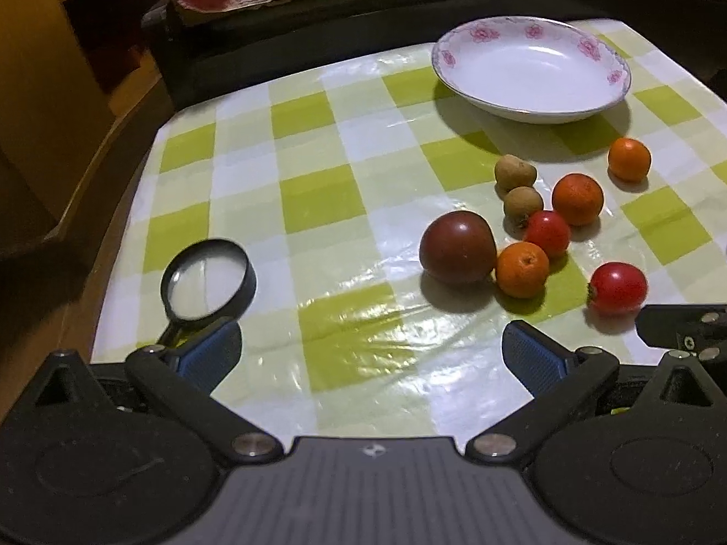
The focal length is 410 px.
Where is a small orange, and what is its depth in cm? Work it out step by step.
Location: (521, 266)
Endpoints: (522, 242), (522, 298)
Span in pixels = 298 − 242 = 56 px
Actual span ≈ 3.0 cm
Distance = focal length × actual span / span in pixels = 410 × 3.0 / 56 = 22.0 cm
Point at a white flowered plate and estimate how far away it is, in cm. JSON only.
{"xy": [530, 70], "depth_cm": 35.6}
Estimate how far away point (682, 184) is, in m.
0.25
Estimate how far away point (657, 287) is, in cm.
20.3
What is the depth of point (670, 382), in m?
0.07
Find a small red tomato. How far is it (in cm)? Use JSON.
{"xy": [619, 286], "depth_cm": 18.7}
